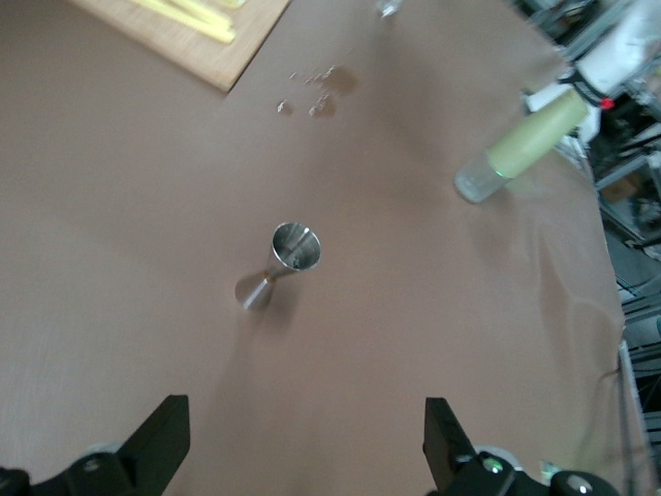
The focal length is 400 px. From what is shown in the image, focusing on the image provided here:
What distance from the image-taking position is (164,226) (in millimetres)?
426

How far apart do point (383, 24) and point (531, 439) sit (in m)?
0.874

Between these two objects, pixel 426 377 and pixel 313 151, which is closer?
pixel 426 377

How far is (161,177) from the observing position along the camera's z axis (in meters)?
0.450

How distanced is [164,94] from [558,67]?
59.28 inches

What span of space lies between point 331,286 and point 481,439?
27.3 centimetres

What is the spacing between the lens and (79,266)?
367 mm

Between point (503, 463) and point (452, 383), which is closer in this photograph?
point (503, 463)

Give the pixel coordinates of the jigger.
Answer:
[286,259]

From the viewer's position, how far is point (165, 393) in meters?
0.354

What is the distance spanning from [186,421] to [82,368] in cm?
24.4

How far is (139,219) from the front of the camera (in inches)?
16.36

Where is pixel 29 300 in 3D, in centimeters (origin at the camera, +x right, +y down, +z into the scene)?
(-25.8, 4.1, 33.6)

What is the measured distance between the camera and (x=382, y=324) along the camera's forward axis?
51.1 centimetres

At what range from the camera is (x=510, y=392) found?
0.569 metres

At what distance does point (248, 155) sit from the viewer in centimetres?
52.8

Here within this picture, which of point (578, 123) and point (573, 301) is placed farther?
point (573, 301)

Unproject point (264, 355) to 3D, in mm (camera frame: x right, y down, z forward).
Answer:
(-72, 108, 416)
